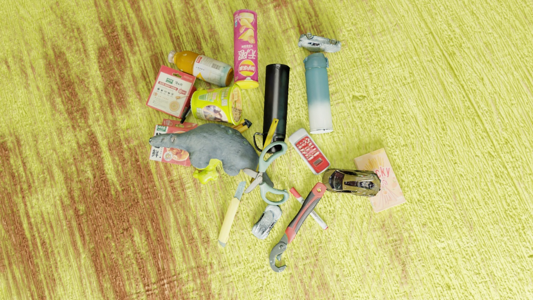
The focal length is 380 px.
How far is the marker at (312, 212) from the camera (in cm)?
104.7
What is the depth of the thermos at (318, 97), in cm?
105.2
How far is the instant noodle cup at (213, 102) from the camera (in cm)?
106.2
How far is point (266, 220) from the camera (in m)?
1.03
